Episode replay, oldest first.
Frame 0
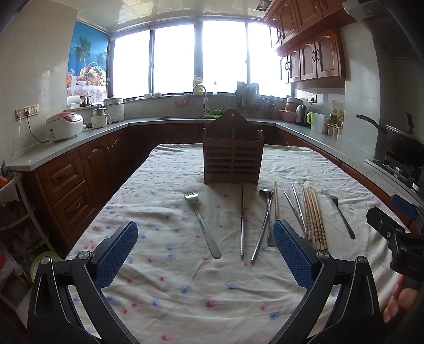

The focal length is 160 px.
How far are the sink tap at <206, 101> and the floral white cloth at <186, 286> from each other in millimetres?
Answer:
1816 millimetres
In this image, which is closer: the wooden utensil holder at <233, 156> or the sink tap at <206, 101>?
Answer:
the wooden utensil holder
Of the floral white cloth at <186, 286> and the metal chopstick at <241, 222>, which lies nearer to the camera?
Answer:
the floral white cloth
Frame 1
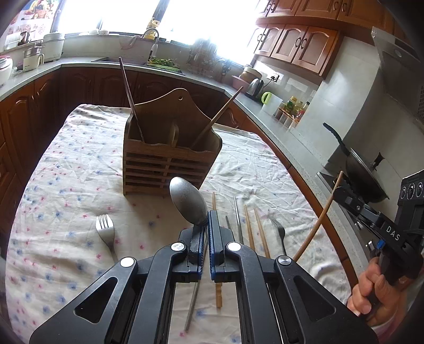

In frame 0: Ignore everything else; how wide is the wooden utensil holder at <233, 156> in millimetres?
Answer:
145 millimetres
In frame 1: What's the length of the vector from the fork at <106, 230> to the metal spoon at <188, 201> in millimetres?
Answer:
180 millimetres
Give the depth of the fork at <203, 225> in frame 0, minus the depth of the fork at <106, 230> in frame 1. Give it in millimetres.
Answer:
76 millimetres
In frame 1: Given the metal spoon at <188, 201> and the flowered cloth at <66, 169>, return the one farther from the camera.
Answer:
the flowered cloth
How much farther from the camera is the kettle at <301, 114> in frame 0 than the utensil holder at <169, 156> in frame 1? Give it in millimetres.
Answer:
1108 millimetres
